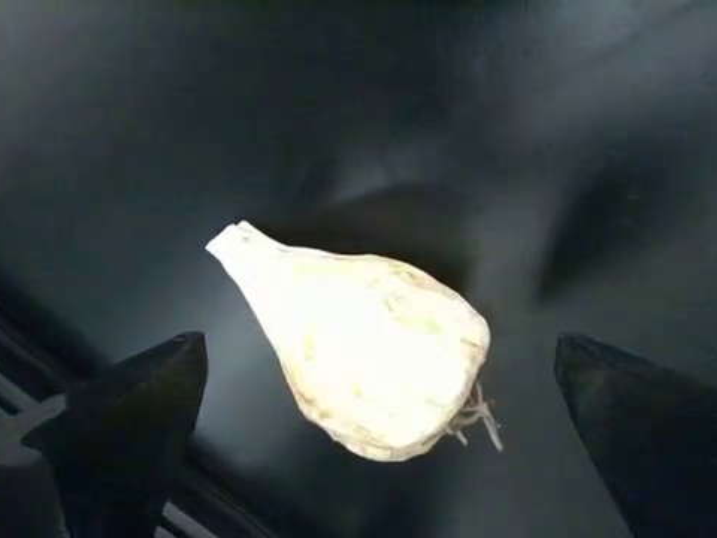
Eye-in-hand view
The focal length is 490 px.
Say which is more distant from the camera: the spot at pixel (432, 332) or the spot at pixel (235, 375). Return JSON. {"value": "spot at pixel (235, 375)"}
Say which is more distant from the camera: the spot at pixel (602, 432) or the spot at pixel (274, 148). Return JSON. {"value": "spot at pixel (274, 148)"}
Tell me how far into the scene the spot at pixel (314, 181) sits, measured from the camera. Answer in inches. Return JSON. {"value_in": 4.5}
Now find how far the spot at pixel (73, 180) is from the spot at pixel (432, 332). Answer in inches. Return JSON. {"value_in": 3.9}
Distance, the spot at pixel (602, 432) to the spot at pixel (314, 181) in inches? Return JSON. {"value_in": 3.1}
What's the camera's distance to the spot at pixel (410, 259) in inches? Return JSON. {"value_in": 4.7}
